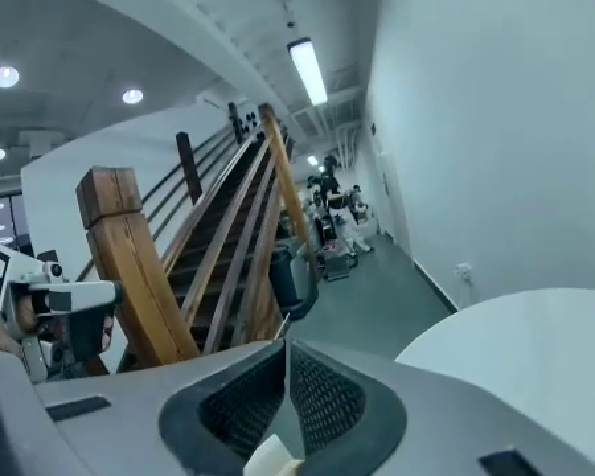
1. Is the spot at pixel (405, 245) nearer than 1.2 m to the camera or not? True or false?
False
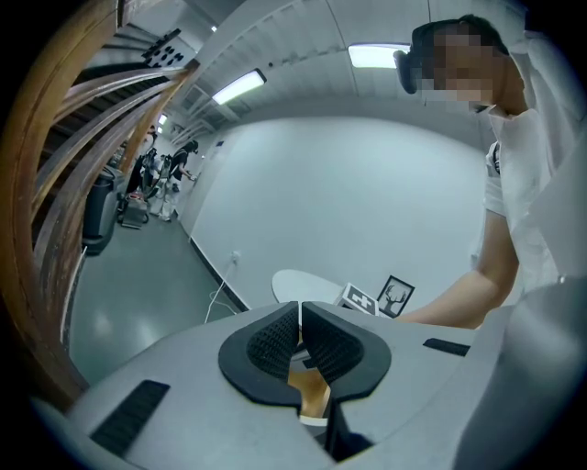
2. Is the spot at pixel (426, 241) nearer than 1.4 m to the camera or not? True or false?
True
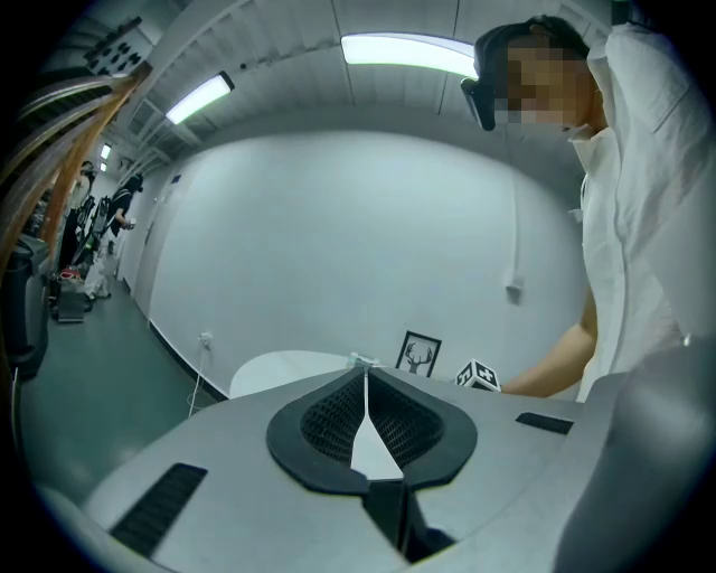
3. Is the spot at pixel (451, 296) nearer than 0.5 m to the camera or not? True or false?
False
